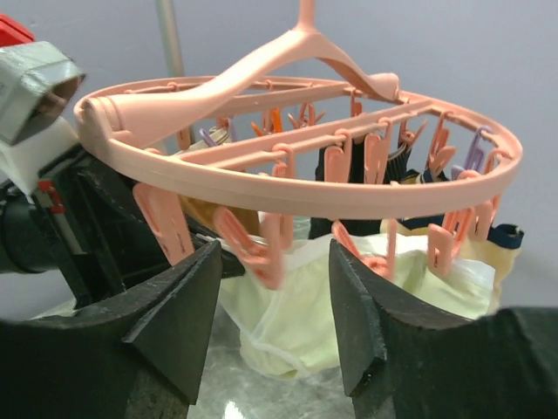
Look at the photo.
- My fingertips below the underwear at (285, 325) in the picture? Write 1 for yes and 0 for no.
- 0.
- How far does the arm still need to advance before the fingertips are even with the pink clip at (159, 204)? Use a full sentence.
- Along the tool axis, the pink clip at (159, 204) sits beyond the tool tip by 3.6 cm.
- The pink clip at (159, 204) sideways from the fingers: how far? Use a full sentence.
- The lateral move that lines the hand up with the pink clip at (159, 204) is 6.2 cm to the left.
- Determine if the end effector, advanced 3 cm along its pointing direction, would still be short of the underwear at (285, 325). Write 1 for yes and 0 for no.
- 0
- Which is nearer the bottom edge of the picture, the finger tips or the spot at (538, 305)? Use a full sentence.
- The spot at (538, 305) is nearer the bottom of the picture than the finger tips.
